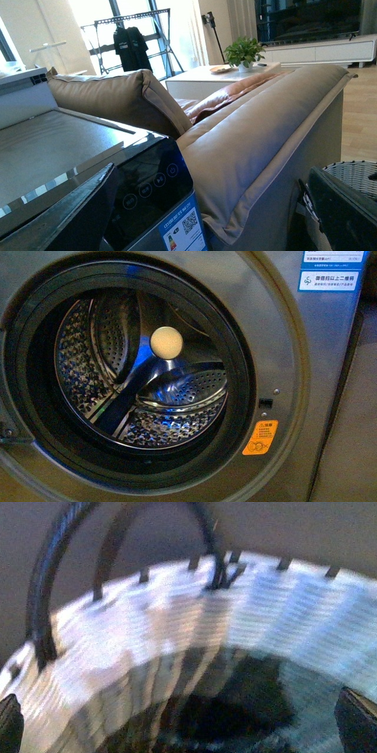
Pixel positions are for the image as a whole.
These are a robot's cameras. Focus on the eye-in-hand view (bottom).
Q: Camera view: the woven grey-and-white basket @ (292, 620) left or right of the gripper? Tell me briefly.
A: For alignment with the woven grey-and-white basket @ (292, 620), the direction of travel is right.
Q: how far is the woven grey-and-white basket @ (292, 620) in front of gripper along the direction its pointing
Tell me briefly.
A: The approach depth from the fingertips to the woven grey-and-white basket @ (292, 620) is about 0.184 metres.
